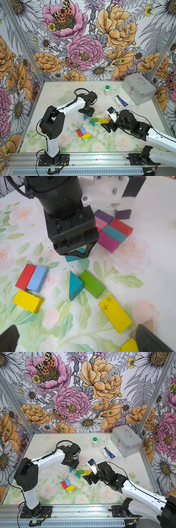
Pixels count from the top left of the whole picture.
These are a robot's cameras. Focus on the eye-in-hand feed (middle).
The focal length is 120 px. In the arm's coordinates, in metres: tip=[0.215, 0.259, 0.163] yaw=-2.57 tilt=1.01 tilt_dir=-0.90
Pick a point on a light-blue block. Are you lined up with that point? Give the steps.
Light-blue block: at (37, 278)
Where the gripper would land, going straight down: (88, 335)
Error right in the picture ≈ -0.116 m
Error up in the picture ≈ 0.107 m
Picture right, in the arm's axes = (cos(yaw), sin(yaw)) = (cos(-2.57), sin(-2.57)) = (-0.841, -0.541)
Picture up, in the arm's axes = (-sin(yaw), cos(yaw)) = (0.541, -0.841)
Move = error right * picture right + error up * picture up = -0.116 * (-0.841, -0.541) + 0.107 * (0.541, -0.841) = (0.155, -0.027) m
Target = tip + move = (0.215, 0.259) + (0.155, -0.027) = (0.370, 0.232) m
Distance to move = sqrt(0.155^2 + (-0.027)^2) = 0.157 m
Lined up (within 0.02 m)? 0.157 >= 0.02, so no
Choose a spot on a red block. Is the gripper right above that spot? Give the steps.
Red block: at (25, 277)
Where the gripper would land, going straight down: (88, 335)
Error right in the picture ≈ -0.147 m
Error up in the picture ≈ 0.110 m
Picture right, in the arm's axes = (cos(yaw), sin(yaw)) = (cos(-2.57), sin(-2.57)) = (-0.841, -0.541)
Picture up, in the arm's axes = (-sin(yaw), cos(yaw)) = (0.541, -0.841)
Move = error right * picture right + error up * picture up = -0.147 * (-0.841, -0.541) + 0.110 * (0.541, -0.841) = (0.183, -0.013) m
Target = tip + move = (0.215, 0.259) + (0.183, -0.013) = (0.398, 0.246) m
Distance to move = sqrt(0.183^2 + (-0.013)^2) = 0.183 m
Lined up (within 0.02 m)? 0.183 >= 0.02, so no
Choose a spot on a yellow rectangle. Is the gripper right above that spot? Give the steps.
Yellow rectangle: at (27, 301)
Where the gripper would land, going straight down: (88, 335)
Error right in the picture ≈ -0.131 m
Error up in the picture ≈ 0.058 m
Picture right, in the arm's axes = (cos(yaw), sin(yaw)) = (cos(-2.57), sin(-2.57)) = (-0.841, -0.541)
Picture up, in the arm's axes = (-sin(yaw), cos(yaw)) = (0.541, -0.841)
Move = error right * picture right + error up * picture up = -0.131 * (-0.841, -0.541) + 0.058 * (0.541, -0.841) = (0.142, 0.022) m
Target = tip + move = (0.215, 0.259) + (0.142, 0.022) = (0.357, 0.281) m
Distance to move = sqrt(0.142^2 + 0.022^2) = 0.144 m
Lined up (within 0.02 m)? 0.144 >= 0.02, so no
